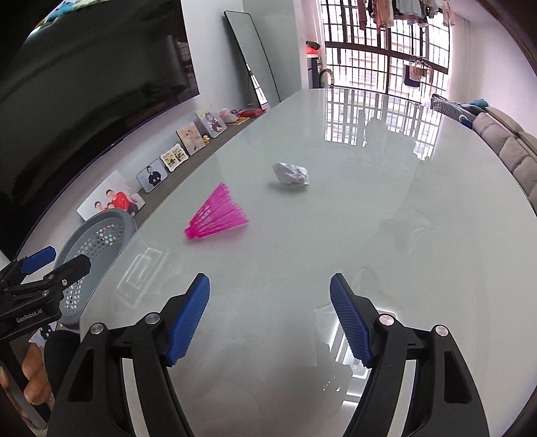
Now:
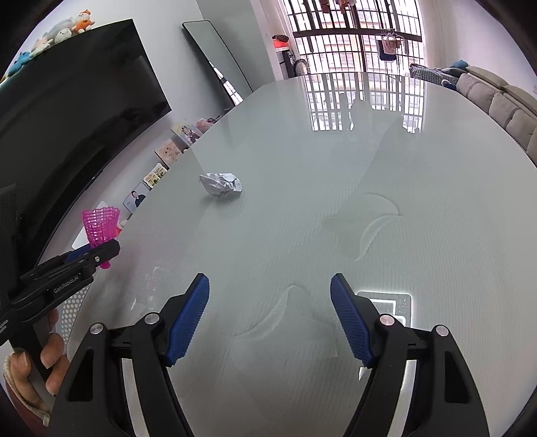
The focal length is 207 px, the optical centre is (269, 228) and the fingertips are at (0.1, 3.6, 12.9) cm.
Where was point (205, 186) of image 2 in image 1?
[279, 174]
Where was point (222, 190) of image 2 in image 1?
[294, 181]
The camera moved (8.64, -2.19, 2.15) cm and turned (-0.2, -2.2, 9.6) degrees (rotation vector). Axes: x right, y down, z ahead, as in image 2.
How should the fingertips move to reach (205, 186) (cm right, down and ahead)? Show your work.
Match in image 1: (279, 174)
Lens distortion: small
Without the rotation = (279, 174) rotated by (0.2, 2.2, -9.6) degrees = (278, 172)
Disparity in x = 278 - 205 = 73 px
Pixels from centre = 278 - 269 = 9 px
Depth = (focal length × move right - pixels from centre × move ahead) / disparity = (207 × 8.64 - 9 × 2.15) / 73 = (1788.48 - 19.35) / 73 = 1769.13 / 73 = 24.2 cm
Right of the camera ≈ -7.8 cm
Down from the camera ≈ -5.2 cm
Offset = (right, down, depth) - fingertips = (-7.8, -5.2, 24.2) - (0.1, 3.6, 12.9) = (-7.9, -8.8, 11.3) cm
Between the fingers? no
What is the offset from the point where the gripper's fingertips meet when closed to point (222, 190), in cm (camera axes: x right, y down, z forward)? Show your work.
Match in image 1: (294, 181)
Lens distortion: small
Without the rotation = (294, 181) rotated by (0.2, 2.2, -9.6) degrees = (294, 176)
Disparity in x = 294 - 222 = 72 px
Pixels from centre = 294 - 269 = 25 px
Depth = (focal length × move right - pixels from centre × move ahead) / disparity = (207 × 8.64 - 25 × 2.15) / 72 = (1788.48 - 53.75) / 72 = 1734.73 / 72 = 24.1 cm
Right of the camera ≈ -5.7 cm
Down from the camera ≈ -4.6 cm
Offset = (right, down, depth) - fingertips = (-5.7, -4.6, 24.1) - (0.1, 3.6, 12.9) = (-5.8, -8.2, 11.2) cm
Between the fingers? no
